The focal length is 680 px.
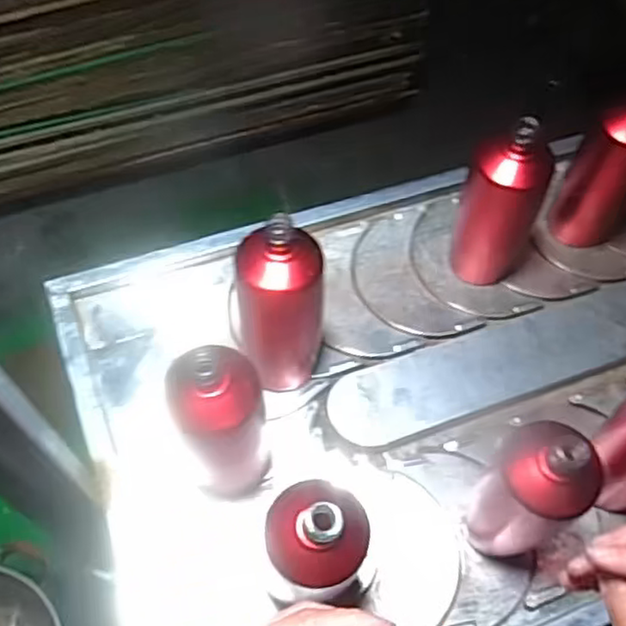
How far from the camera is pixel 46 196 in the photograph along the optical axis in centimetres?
157.5

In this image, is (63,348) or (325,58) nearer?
(63,348)

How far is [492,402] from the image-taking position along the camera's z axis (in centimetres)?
70.8

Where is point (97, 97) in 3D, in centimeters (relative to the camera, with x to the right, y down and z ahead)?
(-44.1, -43.4, 147.4)

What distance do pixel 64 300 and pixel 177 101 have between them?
0.901 m

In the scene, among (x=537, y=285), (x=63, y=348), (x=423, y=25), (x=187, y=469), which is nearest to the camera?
(x=187, y=469)

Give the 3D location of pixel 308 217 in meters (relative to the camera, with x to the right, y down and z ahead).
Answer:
(-0.004, -0.111, 0.841)

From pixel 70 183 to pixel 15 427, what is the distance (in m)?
1.213

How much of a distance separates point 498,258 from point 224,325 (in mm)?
322

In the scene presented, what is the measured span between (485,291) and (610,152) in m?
0.192

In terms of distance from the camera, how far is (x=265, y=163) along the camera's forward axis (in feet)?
5.352

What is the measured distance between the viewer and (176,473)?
0.650m

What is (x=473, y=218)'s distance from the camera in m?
0.724

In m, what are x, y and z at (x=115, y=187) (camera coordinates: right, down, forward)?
(-0.449, -0.278, 1.613)

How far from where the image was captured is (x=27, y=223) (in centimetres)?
159.1

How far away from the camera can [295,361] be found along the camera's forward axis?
0.694 metres

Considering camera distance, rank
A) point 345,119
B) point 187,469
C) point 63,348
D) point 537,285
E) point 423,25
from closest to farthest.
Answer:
point 187,469
point 63,348
point 537,285
point 423,25
point 345,119

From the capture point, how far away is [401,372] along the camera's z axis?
715 mm

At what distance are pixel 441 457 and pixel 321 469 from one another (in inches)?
4.87

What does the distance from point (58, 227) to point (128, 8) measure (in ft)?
1.655

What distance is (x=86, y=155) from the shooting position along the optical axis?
154.9 centimetres

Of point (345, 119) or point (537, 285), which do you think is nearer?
point (537, 285)
